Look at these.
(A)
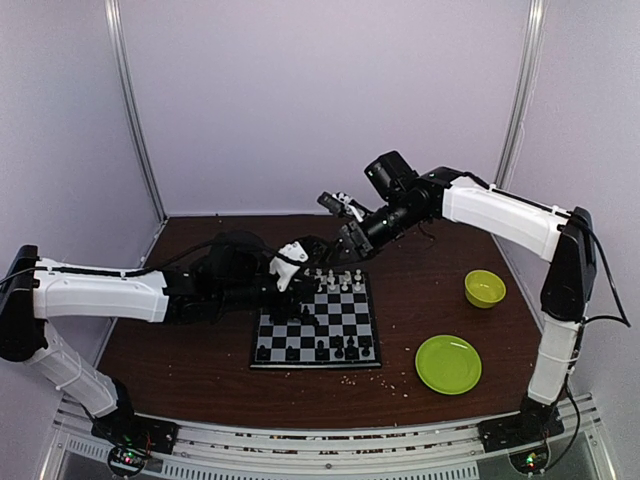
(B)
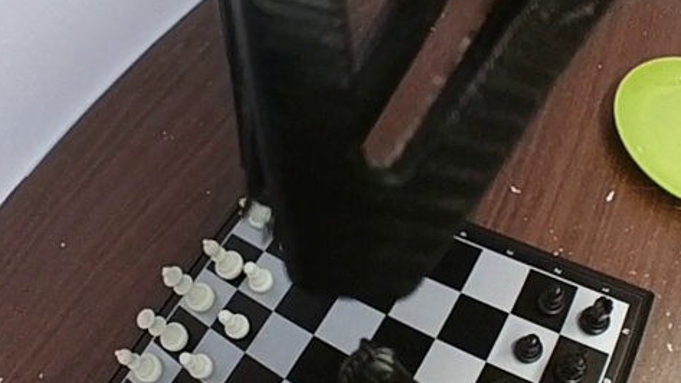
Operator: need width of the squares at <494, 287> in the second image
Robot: Somewhere near 1.2 in.
